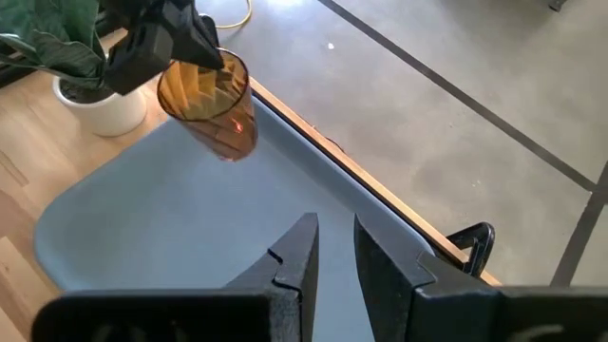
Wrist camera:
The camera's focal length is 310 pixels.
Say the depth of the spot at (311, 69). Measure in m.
1.72 m

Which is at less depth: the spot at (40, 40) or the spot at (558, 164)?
the spot at (40, 40)

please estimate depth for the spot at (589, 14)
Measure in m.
2.28 m

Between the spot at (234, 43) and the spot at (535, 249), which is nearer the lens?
the spot at (535, 249)

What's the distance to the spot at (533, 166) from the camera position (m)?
1.61 m

